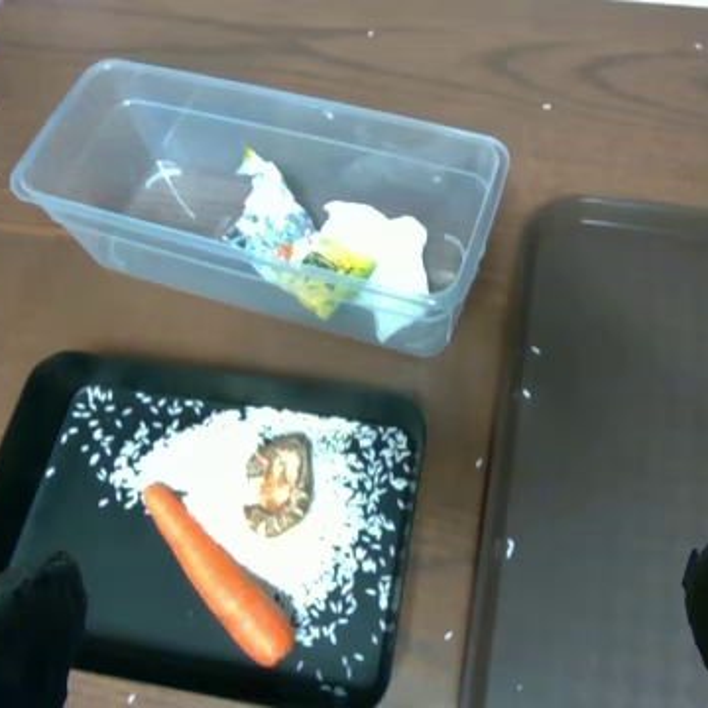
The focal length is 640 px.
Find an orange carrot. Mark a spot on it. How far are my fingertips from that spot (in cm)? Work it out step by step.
Where the fingertips would meet: pixel (379, 580), depth ≈ 9.5 cm
Orange carrot: pixel (248, 612), depth ≈ 36.5 cm
Ahead = object depth − fingertip depth = 36.5 − 9.5 = 27.0 cm
Right of the fingertips ≈ -7.8 cm
Down from the fingertips ≈ 11.5 cm
Distance = √(ahead² + right² + down²) = √(27.0² + (-7.8)² + 11.5²) = 30.4 cm
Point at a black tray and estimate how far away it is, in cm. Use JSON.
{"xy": [156, 640], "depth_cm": 38.4}
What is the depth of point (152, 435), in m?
0.440
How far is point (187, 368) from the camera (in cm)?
44.1
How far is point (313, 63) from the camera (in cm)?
59.1
